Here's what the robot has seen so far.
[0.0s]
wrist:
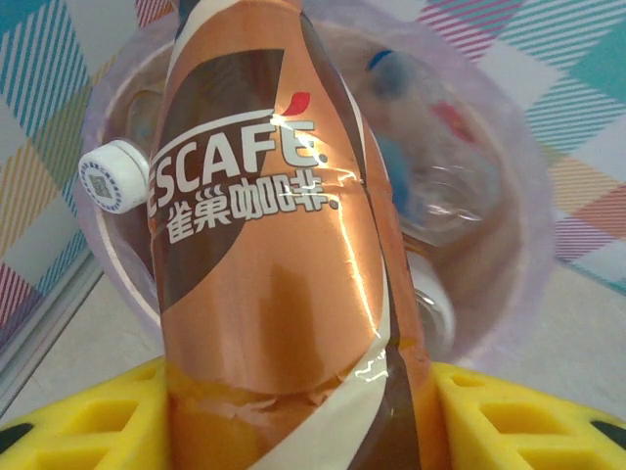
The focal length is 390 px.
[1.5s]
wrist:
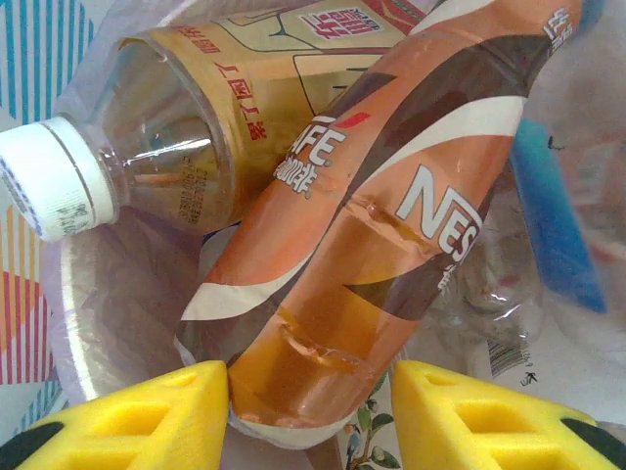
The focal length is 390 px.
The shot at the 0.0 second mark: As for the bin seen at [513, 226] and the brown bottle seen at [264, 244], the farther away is the bin.
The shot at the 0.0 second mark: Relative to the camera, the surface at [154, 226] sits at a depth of 7.8cm.
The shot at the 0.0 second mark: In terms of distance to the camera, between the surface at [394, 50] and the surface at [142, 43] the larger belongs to the surface at [394, 50].
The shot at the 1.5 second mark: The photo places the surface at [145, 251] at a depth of 14.0cm.
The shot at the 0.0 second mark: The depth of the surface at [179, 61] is 8.5cm.
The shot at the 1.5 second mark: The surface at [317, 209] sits 8.3cm from the camera.
